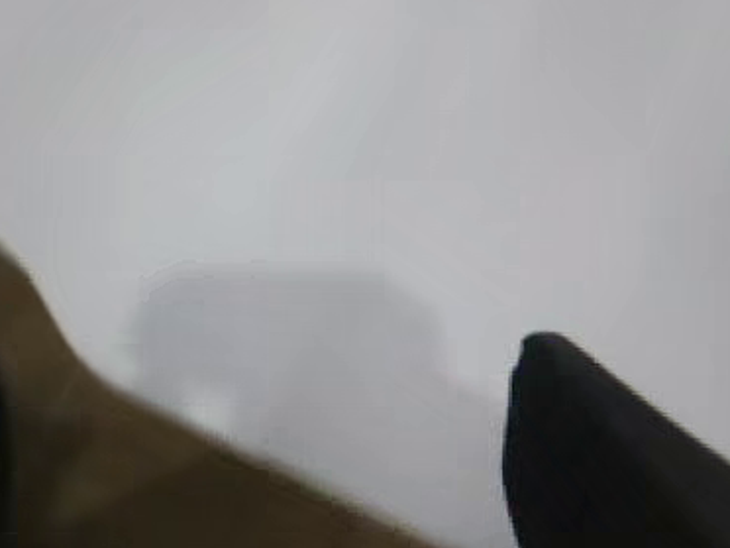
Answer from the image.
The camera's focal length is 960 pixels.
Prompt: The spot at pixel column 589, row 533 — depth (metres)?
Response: It's 0.101 metres away.

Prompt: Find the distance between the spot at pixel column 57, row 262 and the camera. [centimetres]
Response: I'd estimate 27.3 centimetres.

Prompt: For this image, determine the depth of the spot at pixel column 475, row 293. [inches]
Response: The camera is 11.3 inches from the spot at pixel column 475, row 293.

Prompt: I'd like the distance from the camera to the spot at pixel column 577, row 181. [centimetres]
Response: Estimated at 30.0 centimetres.

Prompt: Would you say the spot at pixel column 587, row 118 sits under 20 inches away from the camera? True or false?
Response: true

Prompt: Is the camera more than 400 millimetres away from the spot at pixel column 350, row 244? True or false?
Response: false

